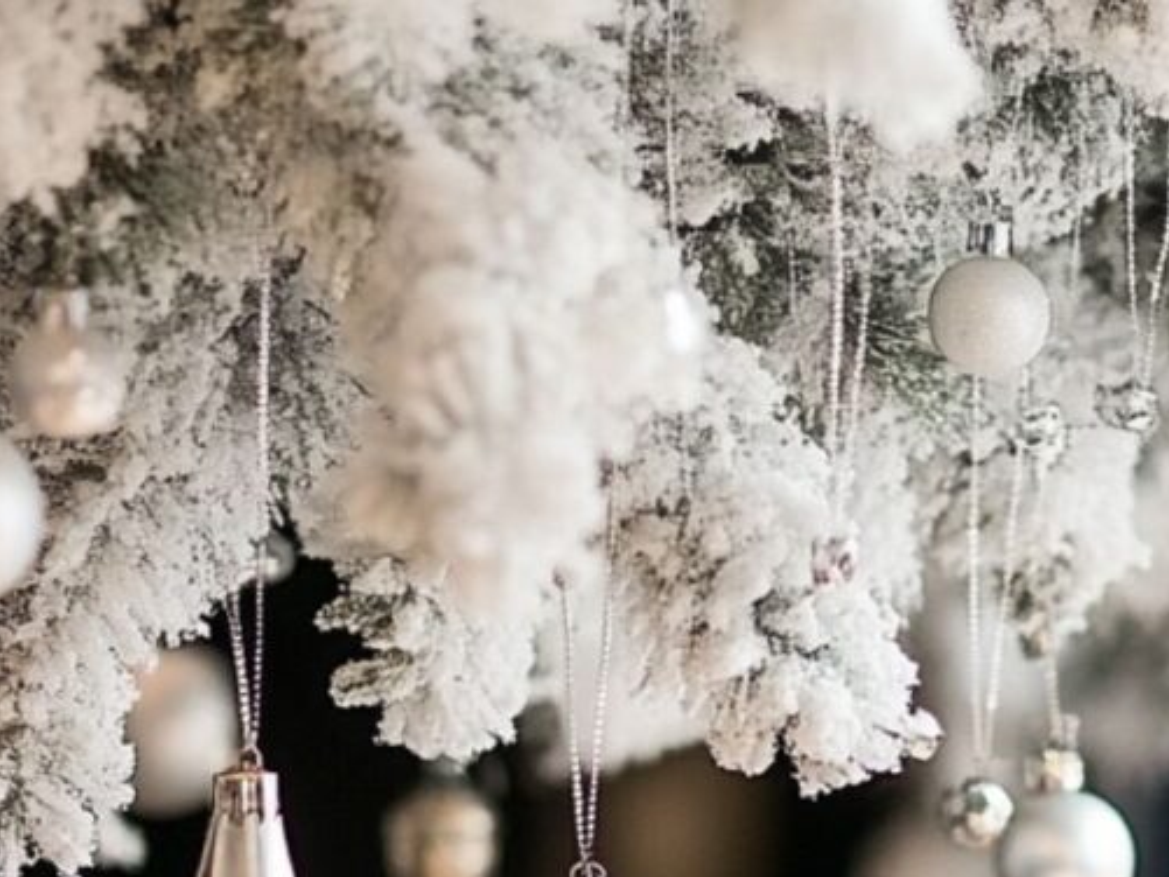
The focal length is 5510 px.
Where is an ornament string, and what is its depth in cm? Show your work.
Pixel: (260, 565)
Edge pixels: (248, 766), (264, 260)
Apparent size = sqrt((264 - 248)^2 + (766 - 260)^2) = 506 px
Actual size: about 16.3 cm
Distance from the camera = focal length * actual size / apparent size = 5510 * 16.3 / 506 = 177.5 cm
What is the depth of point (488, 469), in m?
1.485
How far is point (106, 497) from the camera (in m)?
1.719
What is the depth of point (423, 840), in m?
2.351
